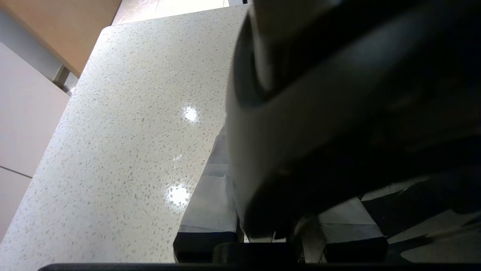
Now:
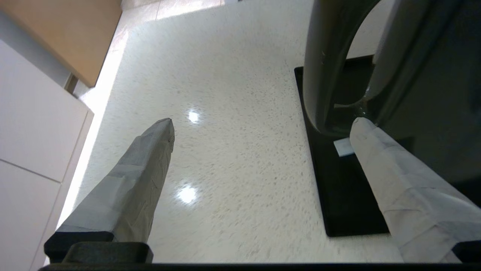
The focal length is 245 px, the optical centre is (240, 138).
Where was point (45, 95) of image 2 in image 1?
[29, 88]
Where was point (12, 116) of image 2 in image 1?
out of view
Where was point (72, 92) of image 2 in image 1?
[62, 84]
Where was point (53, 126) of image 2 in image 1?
[37, 121]
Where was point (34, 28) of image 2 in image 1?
[19, 15]
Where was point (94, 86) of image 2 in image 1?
hidden
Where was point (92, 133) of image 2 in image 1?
hidden
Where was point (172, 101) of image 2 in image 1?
[130, 133]
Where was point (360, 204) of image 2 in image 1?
out of view
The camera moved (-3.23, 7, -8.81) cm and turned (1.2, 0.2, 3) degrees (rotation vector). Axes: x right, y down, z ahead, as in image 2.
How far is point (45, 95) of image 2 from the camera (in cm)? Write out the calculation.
Match in image 1: (29, 88)
Lens distortion: small
With the camera's turn undone = (29, 88) rotated by (-1.2, -0.2, -3) degrees = (26, 104)
Shift in x = 26 − 45 = -19 px
Pixels from centre = 26 − 240 = -214 px
Depth = (focal length × move right − pixels from centre × move ahead) / shift = (245 × (-3.23) − (-214) × (-8.81)) / (-19) = (-791.35 − 1885.34) / (-19) = -2676.69 / (-19) = 140.9 cm
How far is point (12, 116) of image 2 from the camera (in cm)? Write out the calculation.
Match in image 1: out of view, so can't triangulate
Depth ≈ 122.7 cm
